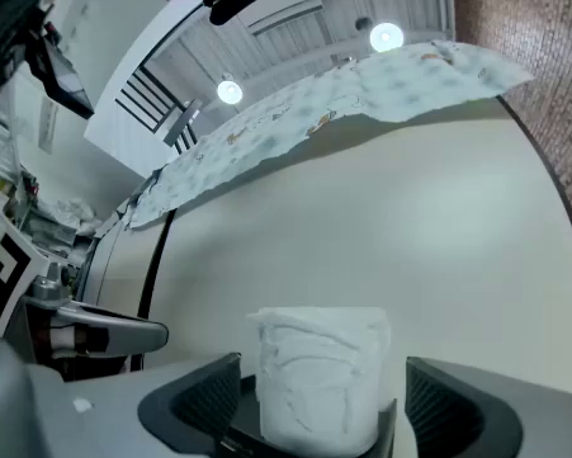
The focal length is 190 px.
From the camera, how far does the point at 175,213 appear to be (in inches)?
22.46

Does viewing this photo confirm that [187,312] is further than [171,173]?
No

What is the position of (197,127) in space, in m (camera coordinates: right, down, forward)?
(-1.466, -1.661, 2.965)

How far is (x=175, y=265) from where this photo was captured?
0.44 meters

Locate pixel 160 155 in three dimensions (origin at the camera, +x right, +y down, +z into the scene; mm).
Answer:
(-1333, -798, 1890)

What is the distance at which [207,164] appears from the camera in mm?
549

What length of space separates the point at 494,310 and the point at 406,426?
0.449 ft

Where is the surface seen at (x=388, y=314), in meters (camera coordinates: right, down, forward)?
(0.099, 0.082, 0.156)

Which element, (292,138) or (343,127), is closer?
(343,127)

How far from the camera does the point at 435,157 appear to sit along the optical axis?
19.5 centimetres

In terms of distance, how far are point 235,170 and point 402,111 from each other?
33.2 cm

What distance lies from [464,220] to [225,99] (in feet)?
11.71

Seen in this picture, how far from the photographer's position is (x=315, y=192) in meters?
0.28

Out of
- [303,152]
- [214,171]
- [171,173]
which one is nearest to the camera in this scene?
[303,152]

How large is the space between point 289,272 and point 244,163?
0.27 m

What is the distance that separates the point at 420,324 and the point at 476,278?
0.230ft

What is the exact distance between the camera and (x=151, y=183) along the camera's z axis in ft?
2.71

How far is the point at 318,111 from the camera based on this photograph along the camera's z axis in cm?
34.6

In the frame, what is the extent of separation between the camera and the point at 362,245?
0.672 ft

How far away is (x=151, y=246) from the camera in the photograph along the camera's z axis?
0.55 meters

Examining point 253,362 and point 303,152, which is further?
point 303,152

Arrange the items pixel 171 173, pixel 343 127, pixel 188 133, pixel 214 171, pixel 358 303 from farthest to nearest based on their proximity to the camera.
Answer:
pixel 188 133, pixel 171 173, pixel 214 171, pixel 343 127, pixel 358 303

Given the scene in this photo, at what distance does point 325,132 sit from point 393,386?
1.185ft
